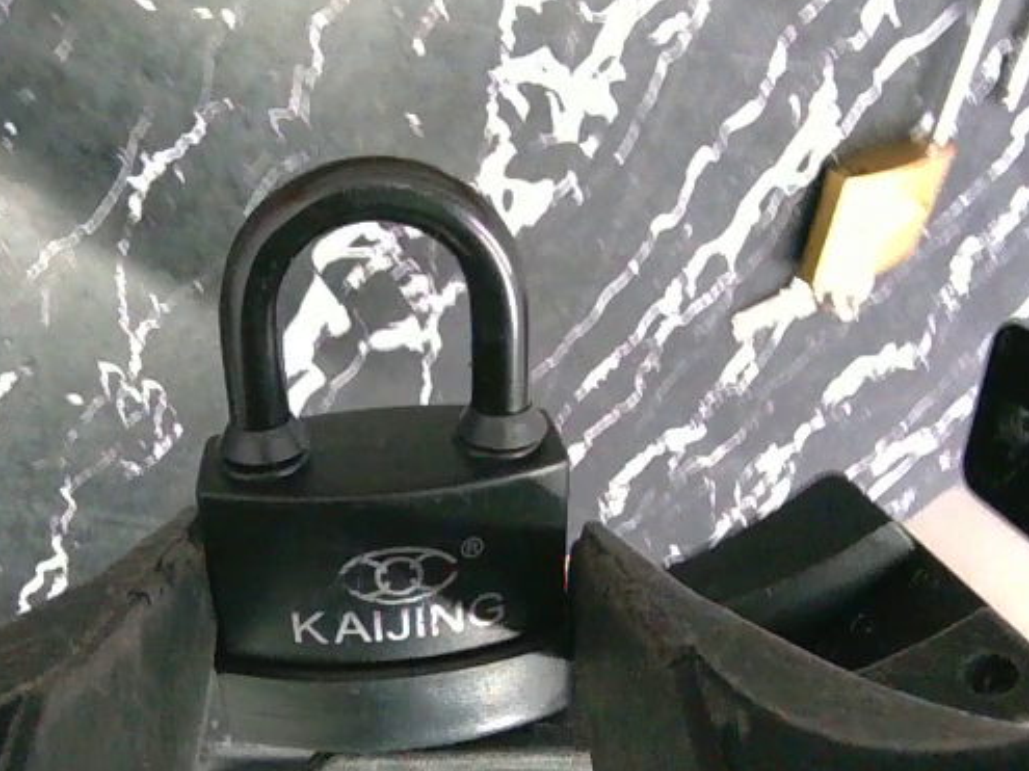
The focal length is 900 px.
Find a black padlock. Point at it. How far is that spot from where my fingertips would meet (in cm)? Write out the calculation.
Where the fingertips would meet: at (395, 537), depth: about 14.9 cm
Black padlock: at (379, 510), depth: about 12.3 cm
Ahead = object depth - fingertip depth = 12.3 - 14.9 = -2.6 cm
Right of the fingertips: about -0.2 cm
Down from the fingertips: about -0.7 cm
Straight-line distance = sqrt(ahead^2 + right^2 + down^2) = sqrt((-2.6)^2 + (-0.2)^2 + (-0.7)^2) = 2.7 cm
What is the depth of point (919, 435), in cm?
50.6
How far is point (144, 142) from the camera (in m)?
0.198
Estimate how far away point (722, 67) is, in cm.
26.4
